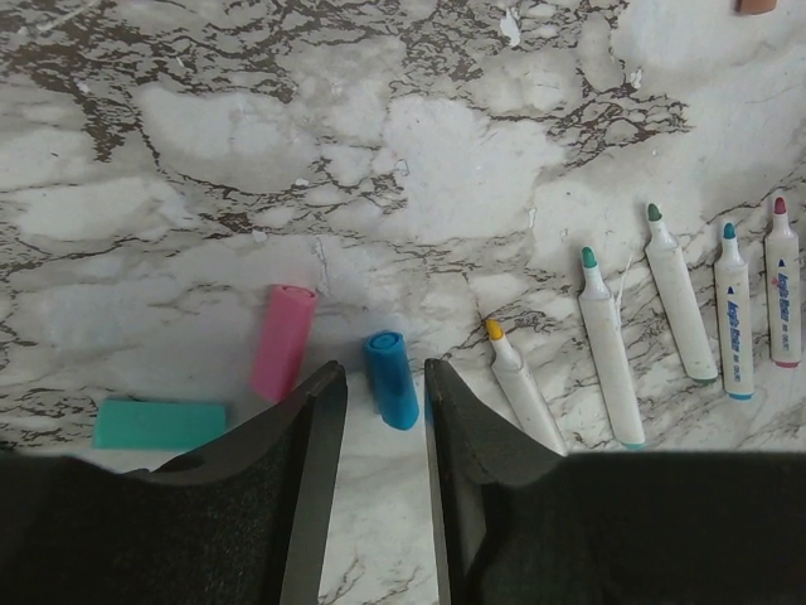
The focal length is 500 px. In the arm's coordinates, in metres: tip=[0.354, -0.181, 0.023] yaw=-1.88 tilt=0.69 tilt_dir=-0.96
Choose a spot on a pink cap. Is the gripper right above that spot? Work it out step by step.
Pink cap: pixel (290, 318)
Spot straight below the gripper: (381, 368)
Gap right in the picture ≈ -0.027 m
Gap up in the picture ≈ 0.021 m
Picture right, in the arm's axes = (cos(yaw), sin(yaw)) = (cos(-1.88), sin(-1.88)) = (-0.304, -0.953)
Picture up, in the arm's axes = (-sin(yaw), cos(yaw)) = (0.953, -0.304)
Move = gap right × picture right + gap up × picture up = -0.027 × (-0.304, -0.953) + 0.021 × (0.953, -0.304) = (0.028, 0.019) m
New position = tip + move = (0.354, -0.181) + (0.028, 0.019) = (0.382, -0.162) m
Length of the move = √(0.028² + 0.019²) = 0.034 m
Lined up (within 0.02 m)? 0.034 ≥ 0.02, so no
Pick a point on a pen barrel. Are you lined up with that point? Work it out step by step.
Pen barrel: pixel (600, 314)
Spot straight below the gripper: (381, 368)
Gap right in the picture ≈ 0.090 m
Gap up in the picture ≈ 0.002 m
Picture right, in the arm's axes = (cos(yaw), sin(yaw)) = (cos(-1.88), sin(-1.88)) = (-0.304, -0.953)
Picture up, in the arm's axes = (-sin(yaw), cos(yaw)) = (0.953, -0.304)
Move = gap right × picture right + gap up × picture up = 0.090 × (-0.304, -0.953) + 0.002 × (0.953, -0.304) = (-0.025, -0.086) m
New position = tip + move = (0.354, -0.181) + (-0.025, -0.086) = (0.329, -0.267) m
Length of the move = √((-0.025)² + (-0.086)²) = 0.090 m
Lined up (within 0.02 m)? 0.090 ≥ 0.02, so no
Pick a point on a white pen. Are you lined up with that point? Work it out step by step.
White pen: pixel (732, 276)
Spot straight below the gripper: (381, 368)
Gap right in the picture ≈ 0.172 m
Gap up in the picture ≈ 0.007 m
Picture right, in the arm's axes = (cos(yaw), sin(yaw)) = (cos(-1.88), sin(-1.88)) = (-0.304, -0.953)
Picture up, in the arm's axes = (-sin(yaw), cos(yaw)) = (0.953, -0.304)
Move = gap right × picture right + gap up × picture up = 0.172 × (-0.304, -0.953) + 0.007 × (0.953, -0.304) = (-0.046, -0.166) m
New position = tip + move = (0.354, -0.181) + (-0.046, -0.166) = (0.308, -0.347) m
Length of the move = √((-0.046)² + (-0.166)²) = 0.172 m
Lined up (within 0.02 m)? 0.172 ≥ 0.02, so no
